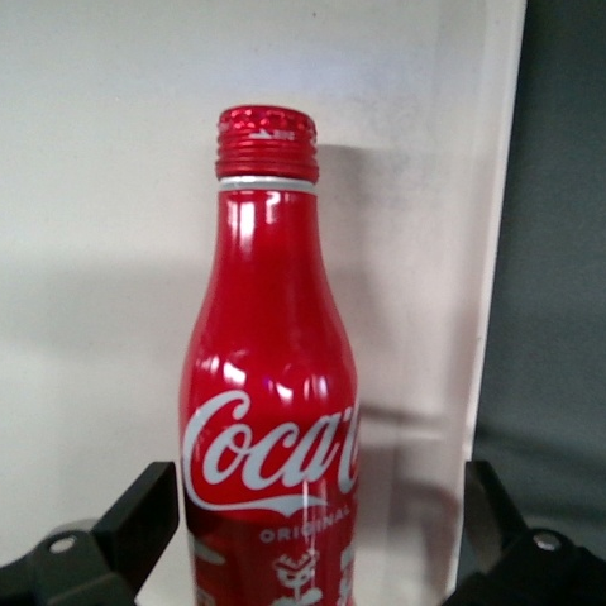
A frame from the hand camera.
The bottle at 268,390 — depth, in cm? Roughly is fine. From the viewpoint of this photo, the bottle at 268,390 is 12 cm away.
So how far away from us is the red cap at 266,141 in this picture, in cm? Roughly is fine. The red cap at 266,141 is at a depth of 12 cm.
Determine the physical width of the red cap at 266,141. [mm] To fit around the red cap at 266,141, the fingers should spread 18 mm.
